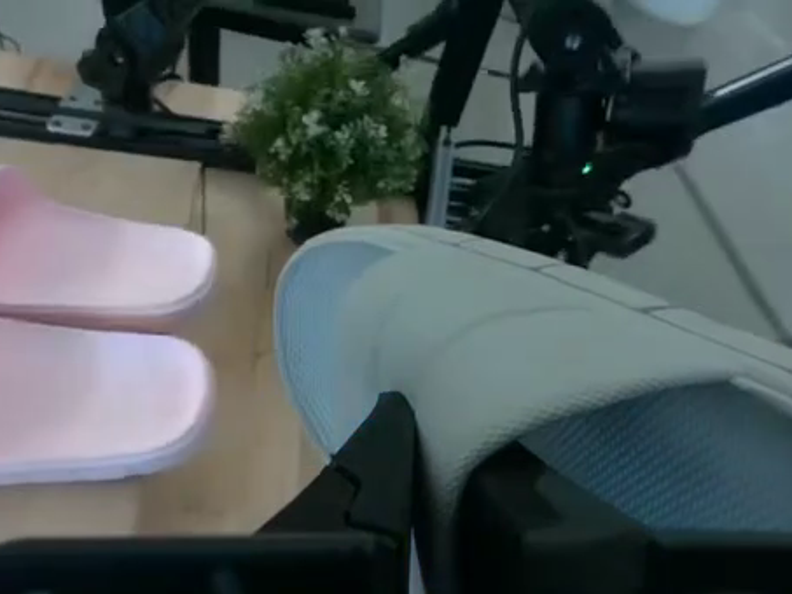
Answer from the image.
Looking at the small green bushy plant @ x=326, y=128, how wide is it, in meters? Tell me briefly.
The estimated width of the small green bushy plant @ x=326, y=128 is 0.165 meters.
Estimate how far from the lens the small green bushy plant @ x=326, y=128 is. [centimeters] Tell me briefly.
The distance between the lens and the small green bushy plant @ x=326, y=128 is 52.1 centimeters.
